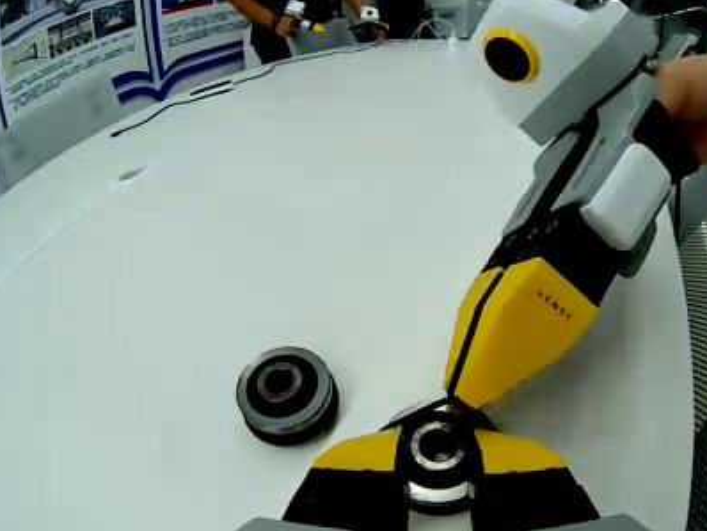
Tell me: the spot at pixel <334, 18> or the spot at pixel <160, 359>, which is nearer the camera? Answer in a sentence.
The nearer to the camera, of the spot at pixel <334, 18> and the spot at pixel <160, 359>, is the spot at pixel <160, 359>.
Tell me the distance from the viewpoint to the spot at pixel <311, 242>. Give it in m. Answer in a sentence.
From where the picture was taken, the spot at pixel <311, 242> is about 0.258 m away.
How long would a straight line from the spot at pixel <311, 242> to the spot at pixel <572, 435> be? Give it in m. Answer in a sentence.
The actual distance between the spot at pixel <311, 242> and the spot at pixel <572, 435> is close to 0.197 m.
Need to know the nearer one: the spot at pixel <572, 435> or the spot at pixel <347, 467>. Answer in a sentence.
Of the two, the spot at pixel <572, 435> and the spot at pixel <347, 467>, the one nearest the camera is the spot at pixel <347, 467>.
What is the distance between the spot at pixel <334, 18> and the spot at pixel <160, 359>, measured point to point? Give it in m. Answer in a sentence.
A string stretched from the spot at pixel <334, 18> to the spot at pixel <160, 359> would measure 1.599 m.
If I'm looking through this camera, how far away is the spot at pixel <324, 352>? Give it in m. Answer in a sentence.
In camera coordinates, the spot at pixel <324, 352> has a depth of 0.182 m.
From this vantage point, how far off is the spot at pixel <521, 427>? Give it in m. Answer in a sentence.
Seen from the camera, the spot at pixel <521, 427> lies at a depth of 0.134 m.
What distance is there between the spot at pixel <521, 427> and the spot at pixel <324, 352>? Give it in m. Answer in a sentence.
As the crow flies, the spot at pixel <521, 427> to the spot at pixel <324, 352> is 0.098 m.
